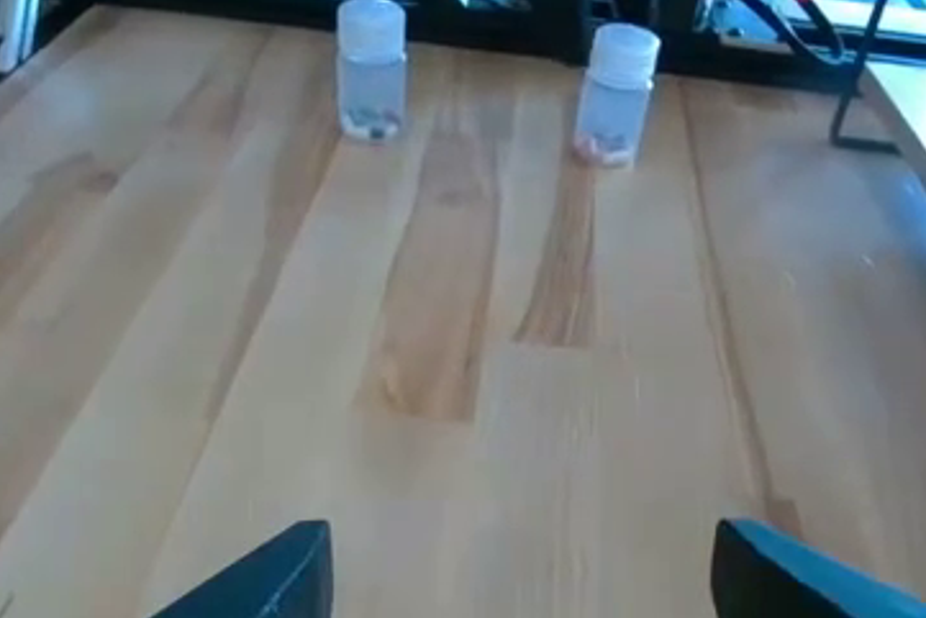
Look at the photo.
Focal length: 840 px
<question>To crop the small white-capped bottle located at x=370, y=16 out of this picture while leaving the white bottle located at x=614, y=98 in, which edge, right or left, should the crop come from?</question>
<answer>left</answer>
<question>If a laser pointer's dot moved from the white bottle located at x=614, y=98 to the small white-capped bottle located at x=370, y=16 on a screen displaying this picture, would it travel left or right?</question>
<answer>left</answer>
